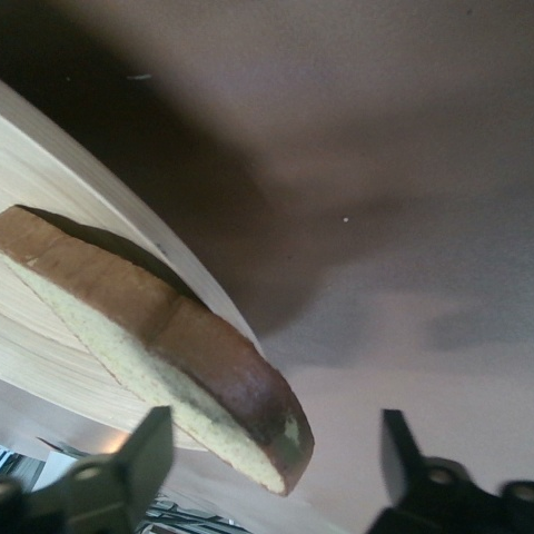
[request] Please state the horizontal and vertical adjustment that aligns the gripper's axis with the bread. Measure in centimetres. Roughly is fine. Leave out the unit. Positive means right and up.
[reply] [-3, +4]
